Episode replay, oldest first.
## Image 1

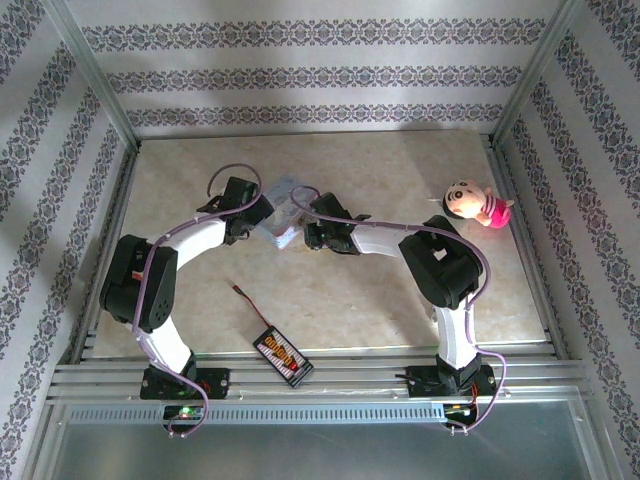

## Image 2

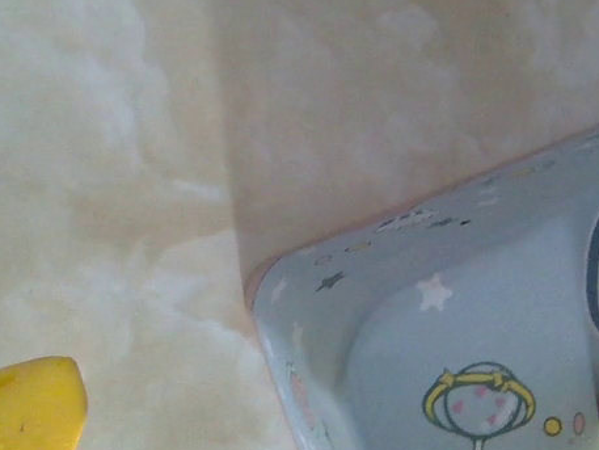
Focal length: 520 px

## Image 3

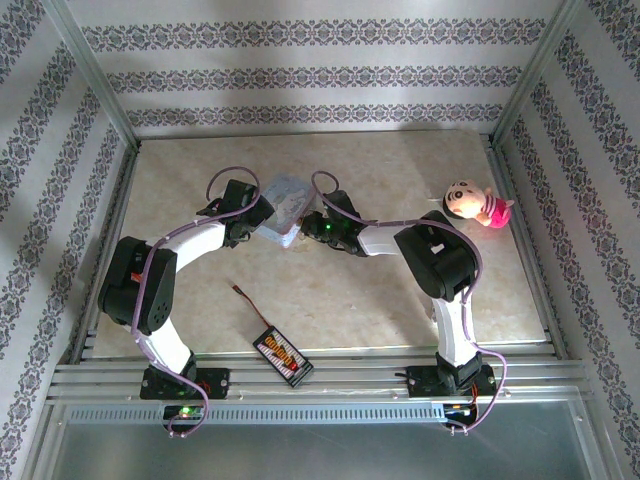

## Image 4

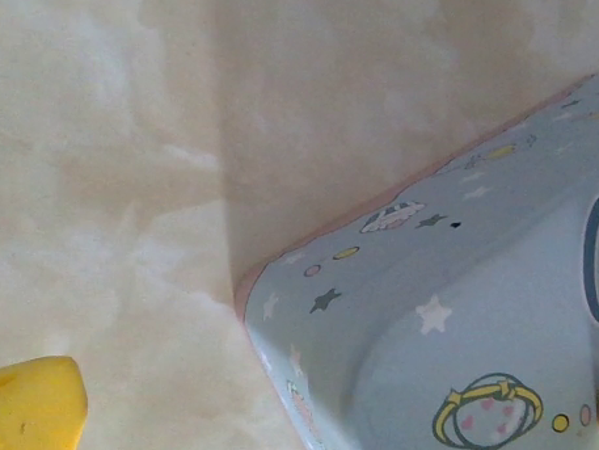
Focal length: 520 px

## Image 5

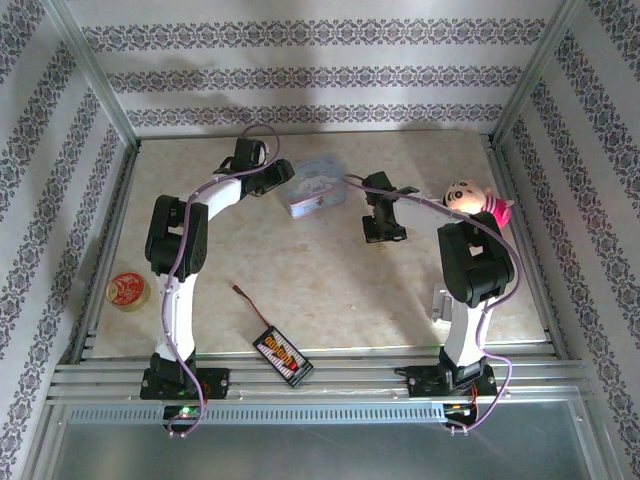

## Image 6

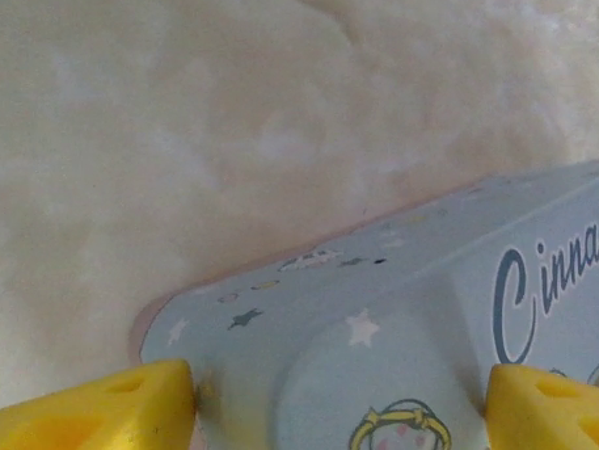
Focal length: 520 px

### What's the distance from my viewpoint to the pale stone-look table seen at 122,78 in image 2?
In camera coordinates, the pale stone-look table seen at 122,78 in image 2 has a depth of 14cm.

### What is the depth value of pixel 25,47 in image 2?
Pixel 25,47 in image 2 is at a depth of 13cm.

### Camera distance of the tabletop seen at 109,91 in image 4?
In camera coordinates, the tabletop seen at 109,91 in image 4 has a depth of 13cm.

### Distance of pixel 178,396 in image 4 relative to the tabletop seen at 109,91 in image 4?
Between the tabletop seen at 109,91 in image 4 and pixel 178,396 in image 4, the distance is 8cm.

